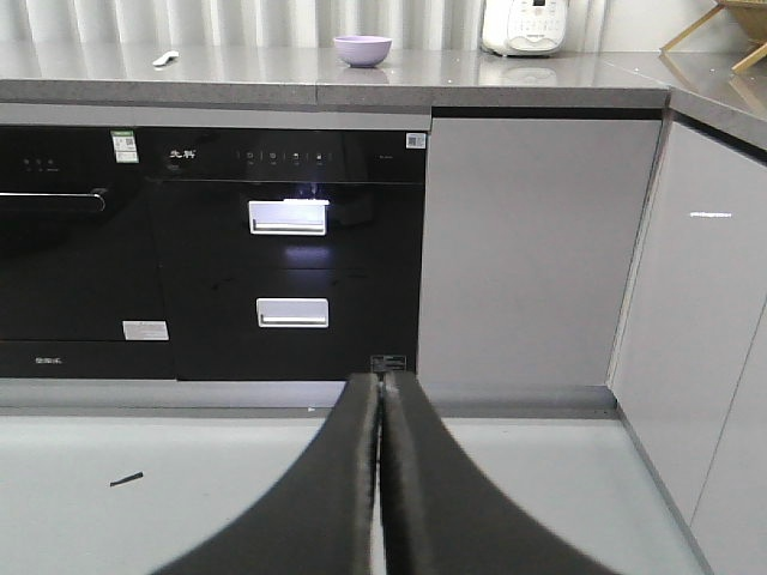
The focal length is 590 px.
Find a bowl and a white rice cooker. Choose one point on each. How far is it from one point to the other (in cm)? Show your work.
Bowl: pixel (357, 50), depth ~ 130.4 cm
White rice cooker: pixel (520, 26), depth ~ 149.1 cm
Gap across the image ~ 41.7 cm
Depth gap = 149.1 - 130.4 = 18.7 cm
Distance = sqrt(gap across the image**2 + depth gap**2) = sqrt(41.7**2 + 18.7**2) = 45.7 cm
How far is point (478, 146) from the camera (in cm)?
120.3
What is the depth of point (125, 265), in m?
1.321
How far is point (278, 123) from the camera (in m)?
1.185
